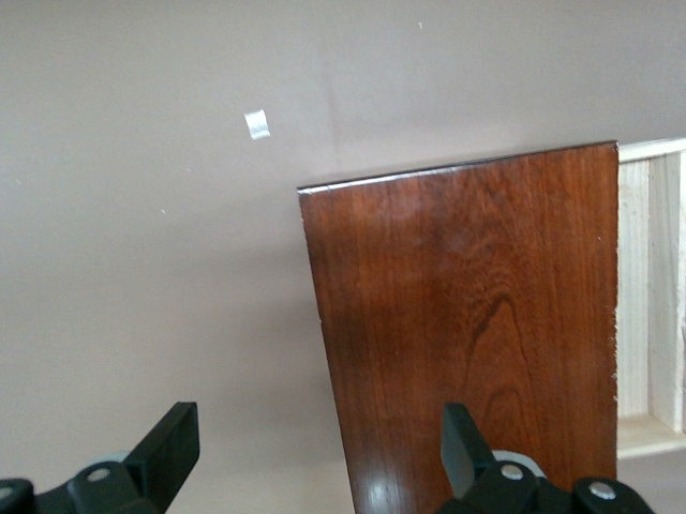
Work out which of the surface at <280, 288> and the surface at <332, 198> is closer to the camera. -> The surface at <332, 198>, I think.
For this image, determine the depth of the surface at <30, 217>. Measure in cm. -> It's about 54.0 cm away.
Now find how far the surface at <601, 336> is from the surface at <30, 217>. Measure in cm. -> Roughly 67.4 cm in a straight line.
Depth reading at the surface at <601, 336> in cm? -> 36.0 cm or so.
